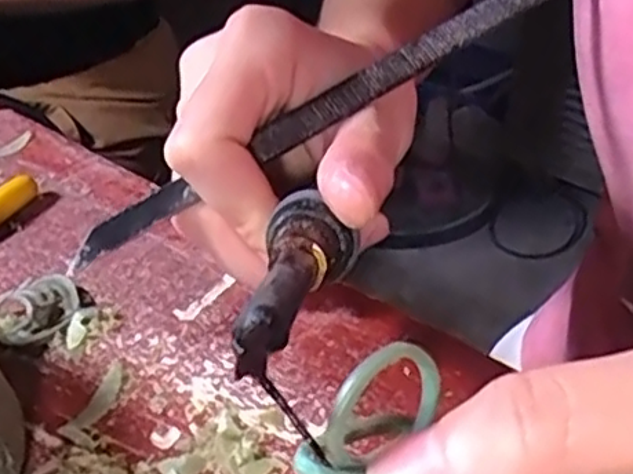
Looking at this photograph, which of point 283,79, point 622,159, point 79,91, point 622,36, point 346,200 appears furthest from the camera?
point 79,91

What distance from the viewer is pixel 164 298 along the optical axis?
22.8 centimetres

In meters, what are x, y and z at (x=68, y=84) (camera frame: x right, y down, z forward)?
(-0.196, -0.121, 0.613)

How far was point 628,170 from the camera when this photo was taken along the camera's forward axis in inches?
9.85

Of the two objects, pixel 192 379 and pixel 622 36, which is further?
pixel 622 36

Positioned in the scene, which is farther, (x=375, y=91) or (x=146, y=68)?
(x=146, y=68)

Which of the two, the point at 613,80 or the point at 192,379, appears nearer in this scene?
the point at 192,379

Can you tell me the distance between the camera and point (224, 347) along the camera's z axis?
0.212 meters

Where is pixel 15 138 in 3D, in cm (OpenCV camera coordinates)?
(-11.7, -3.8, 30.3)

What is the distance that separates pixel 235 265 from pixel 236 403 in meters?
0.037

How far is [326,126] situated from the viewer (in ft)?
0.691

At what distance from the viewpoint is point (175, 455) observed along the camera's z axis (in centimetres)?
18.3

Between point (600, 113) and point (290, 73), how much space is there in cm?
11.1

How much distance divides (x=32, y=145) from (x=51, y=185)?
31mm

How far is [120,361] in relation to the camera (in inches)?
8.18

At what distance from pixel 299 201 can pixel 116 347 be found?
0.069 meters

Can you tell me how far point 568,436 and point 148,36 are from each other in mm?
627

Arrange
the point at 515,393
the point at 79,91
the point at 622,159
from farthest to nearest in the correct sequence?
the point at 79,91 > the point at 622,159 > the point at 515,393

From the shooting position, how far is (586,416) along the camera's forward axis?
10.7 centimetres

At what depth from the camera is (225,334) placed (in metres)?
0.216

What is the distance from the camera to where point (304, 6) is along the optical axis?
218.1 centimetres

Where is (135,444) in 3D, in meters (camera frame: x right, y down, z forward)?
(-0.043, 0.049, 0.187)

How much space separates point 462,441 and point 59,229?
18.2 cm
